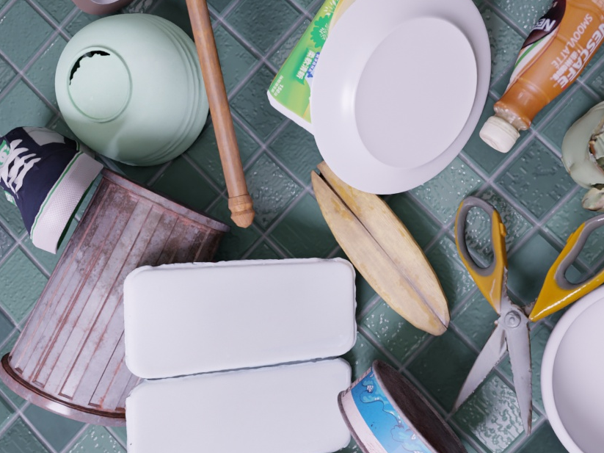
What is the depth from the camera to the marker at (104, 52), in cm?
68.2
